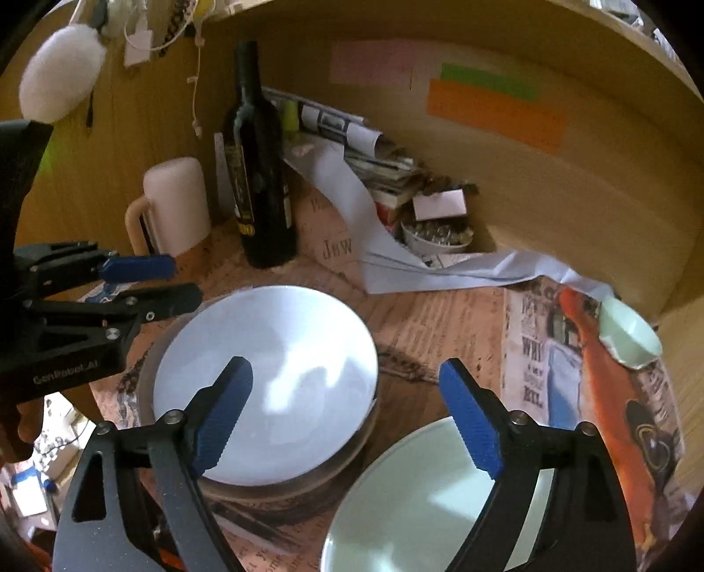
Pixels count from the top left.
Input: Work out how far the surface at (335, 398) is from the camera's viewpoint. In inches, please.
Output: 6.8 in
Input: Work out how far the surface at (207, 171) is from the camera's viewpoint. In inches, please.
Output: 13.1 in
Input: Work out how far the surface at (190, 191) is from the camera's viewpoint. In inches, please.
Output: 10.7 in
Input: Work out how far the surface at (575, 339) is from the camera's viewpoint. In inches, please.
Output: 10.0 in
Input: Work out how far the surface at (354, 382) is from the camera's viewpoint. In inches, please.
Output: 6.6 in
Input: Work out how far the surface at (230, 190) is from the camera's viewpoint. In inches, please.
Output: 14.1 in
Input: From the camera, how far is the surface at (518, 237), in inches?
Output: 13.9 in
